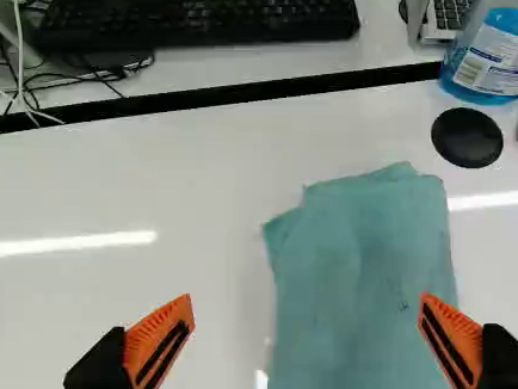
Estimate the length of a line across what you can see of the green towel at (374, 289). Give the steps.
Real size ≈ 18.8 cm
Opposite edges: (275, 292), (455, 288)
Apparent size = √((455 - 275)² + (292 - 288)²) = 180 px
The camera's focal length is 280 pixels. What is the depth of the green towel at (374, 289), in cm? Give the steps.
Depth = focal length · real size / apparent size = 280 · 18.8 / 180 = 29.2 cm
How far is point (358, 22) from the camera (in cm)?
38.4
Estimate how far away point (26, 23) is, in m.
0.361
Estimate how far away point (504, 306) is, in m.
0.302
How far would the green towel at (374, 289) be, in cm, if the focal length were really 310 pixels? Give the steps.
Depth = focal length · real size / apparent size = 310 · 18.8 / 180 = 32.4 cm
